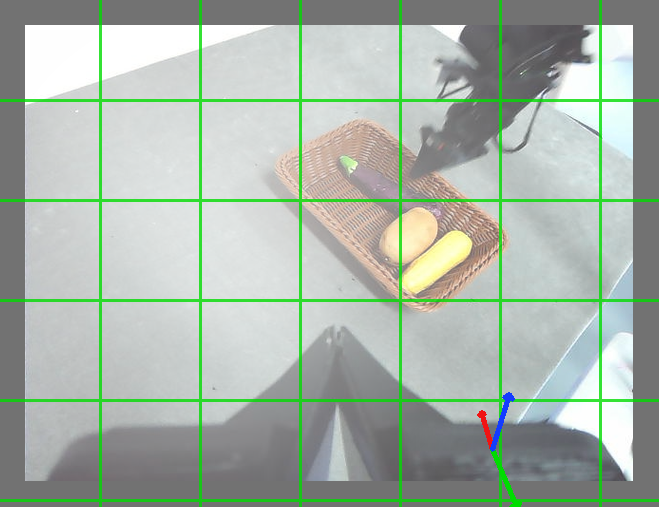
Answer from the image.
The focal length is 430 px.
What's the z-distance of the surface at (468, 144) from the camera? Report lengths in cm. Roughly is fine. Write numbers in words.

fifty-one centimetres

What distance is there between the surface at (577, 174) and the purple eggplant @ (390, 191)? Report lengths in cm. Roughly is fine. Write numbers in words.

forty centimetres

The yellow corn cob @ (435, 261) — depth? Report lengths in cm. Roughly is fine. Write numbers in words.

fifty-four centimetres

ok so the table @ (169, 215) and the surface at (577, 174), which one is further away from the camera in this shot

the surface at (577, 174)

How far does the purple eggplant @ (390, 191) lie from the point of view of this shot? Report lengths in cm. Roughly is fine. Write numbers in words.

sixty-two centimetres

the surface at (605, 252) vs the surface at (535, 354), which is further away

the surface at (605, 252)

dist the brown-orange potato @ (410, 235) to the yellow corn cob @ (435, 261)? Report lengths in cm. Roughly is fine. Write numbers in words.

five centimetres

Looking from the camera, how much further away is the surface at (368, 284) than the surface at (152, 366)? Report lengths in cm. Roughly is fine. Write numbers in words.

ten centimetres

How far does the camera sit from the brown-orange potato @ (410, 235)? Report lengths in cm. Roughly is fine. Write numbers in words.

fifty-five centimetres

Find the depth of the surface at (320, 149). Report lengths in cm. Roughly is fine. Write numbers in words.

sixty-two centimetres

